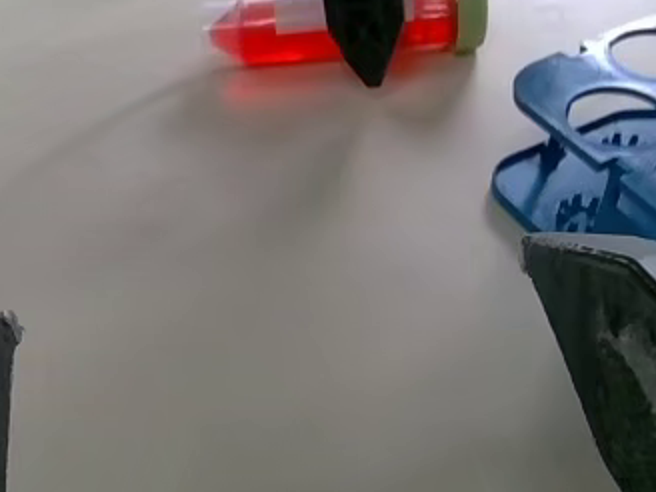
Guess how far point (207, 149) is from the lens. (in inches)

About 12.2 inches from the camera.

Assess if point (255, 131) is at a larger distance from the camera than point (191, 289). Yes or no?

Yes.

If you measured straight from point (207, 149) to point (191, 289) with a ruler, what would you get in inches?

2.9 inches or so.

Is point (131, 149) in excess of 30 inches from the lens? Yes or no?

No.

